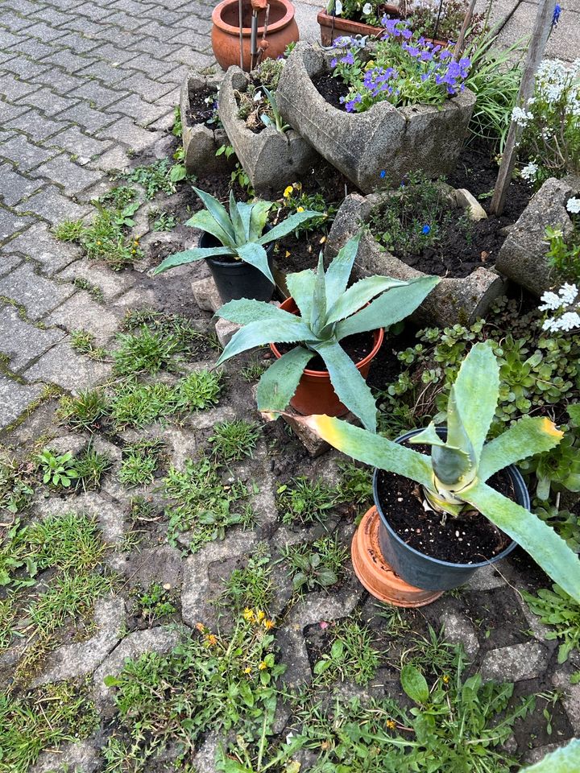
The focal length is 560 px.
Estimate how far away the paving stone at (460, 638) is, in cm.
186.8
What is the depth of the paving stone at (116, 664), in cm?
190.4
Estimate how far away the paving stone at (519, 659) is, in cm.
180.0
